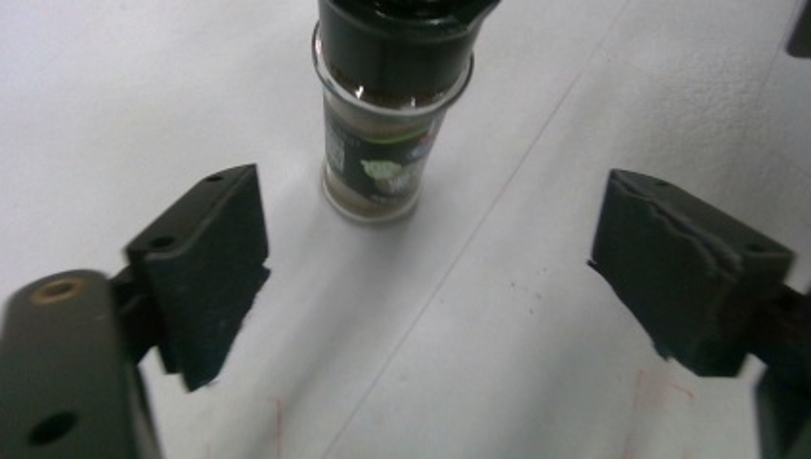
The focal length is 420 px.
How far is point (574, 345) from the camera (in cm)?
16.7
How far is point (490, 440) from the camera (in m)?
0.149
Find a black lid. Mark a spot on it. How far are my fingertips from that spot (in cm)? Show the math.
Where the fingertips would meet: at (424, 211), depth ≈ 10.8 cm
Black lid: at (394, 43), depth ≈ 8.5 cm
Forward = object depth − fingertip depth = 8.5 − 10.8 = -2.3 cm
Right of the fingertips ≈ -0.7 cm
Down from the fingertips ≈ -3.4 cm
Total distance = √(forward² + right² + down²) = √((-2.3)² + (-0.7)² + (-3.4)²) = 4.2 cm
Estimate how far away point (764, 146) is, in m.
0.226
